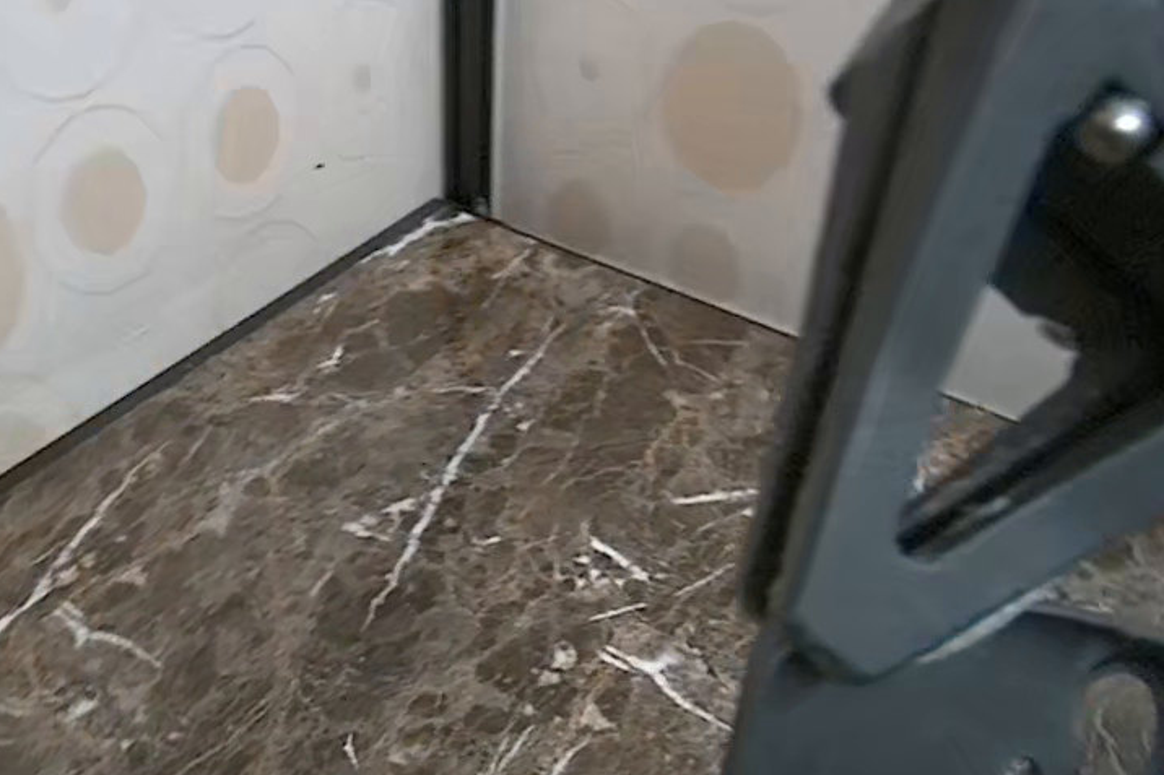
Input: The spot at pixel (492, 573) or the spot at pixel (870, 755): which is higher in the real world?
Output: The spot at pixel (870, 755)
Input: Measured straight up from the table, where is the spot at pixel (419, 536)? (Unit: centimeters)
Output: Approx. 0.0 centimetres
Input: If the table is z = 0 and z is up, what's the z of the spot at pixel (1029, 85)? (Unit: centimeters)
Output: Approx. 34.8 centimetres
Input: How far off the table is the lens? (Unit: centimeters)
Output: Approx. 39.5 centimetres
